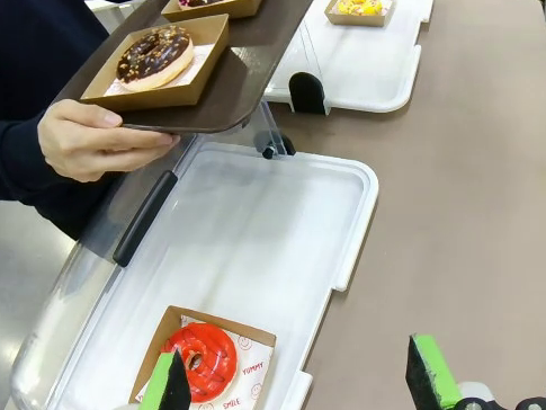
Q: Does the camera see pixel [354, 131] at a greater distance than the red donut located at [198, 362]?
A: yes
Q: Judging from the image, how far is pixel [194, 400] from the red donut located at [198, 362]?
A: ~4.2 centimeters
Q: What's the depth to pixel [519, 317]?
A: ~38.5 centimeters
Q: What's the front-to-back distance from pixel [282, 266] to pixel [212, 175], relative to the camera?
A: ~12.0 centimeters
Q: Estimate how far from the lens pixel [194, 400] is.
A: ~39.3 centimeters
Q: Tell me the distance from the viewpoint to pixel [0, 130].
A: ~39.5 centimeters
Q: Estimate the distance between the camera and pixel [503, 258].
A: ~42.9 centimeters
